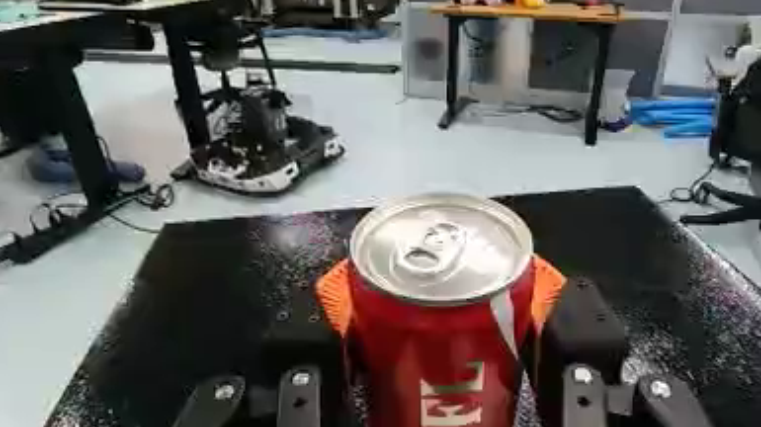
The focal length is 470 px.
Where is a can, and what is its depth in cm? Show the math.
Location: (439, 261)
Edges: (356, 354), (518, 354)
Span in pixels = 518 - 356 = 162 px
Physical span ≈ 5.0 cm
Depth = focal length * physical span / span in pixels = 470 * 5.0 / 162 = 14.5 cm
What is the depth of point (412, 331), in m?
0.131
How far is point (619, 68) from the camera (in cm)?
309.8
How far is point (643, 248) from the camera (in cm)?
39.9
